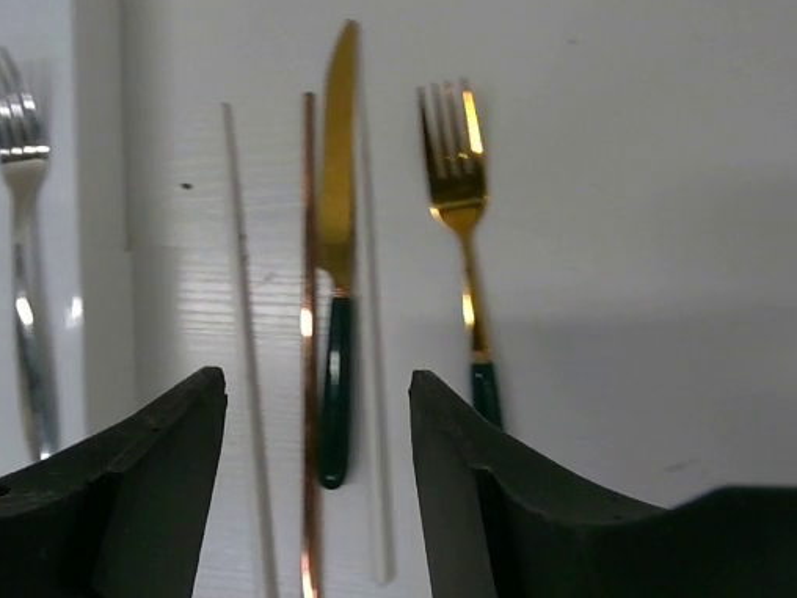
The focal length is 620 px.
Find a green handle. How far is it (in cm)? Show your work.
Location: (336, 399)
Edge pixels: (331, 488), (342, 297)
Span in the image = √((342 - 331)² + (488 - 297)²) = 191 px
Actual span ≈ 8.1 cm
Distance from the camera = focal length × actual span / span in the image = 620 × 8.1 / 191 = 26.3 cm
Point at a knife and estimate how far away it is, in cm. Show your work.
Location: (336, 200)
Edge pixels: (332, 488), (339, 36)
Span in the image = √((339 - 332)² + (488 - 36)²) = 452 px
Actual span ≈ 19.2 cm
Distance from the camera = focal length × actual span / span in the image = 620 × 19.2 / 452 = 26.3 cm
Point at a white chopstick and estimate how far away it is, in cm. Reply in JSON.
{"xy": [253, 435], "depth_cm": 27.5}
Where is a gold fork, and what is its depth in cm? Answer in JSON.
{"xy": [455, 151], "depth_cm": 25.1}
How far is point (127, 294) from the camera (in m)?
0.280
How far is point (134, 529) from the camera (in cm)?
8.7
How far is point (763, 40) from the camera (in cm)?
22.7
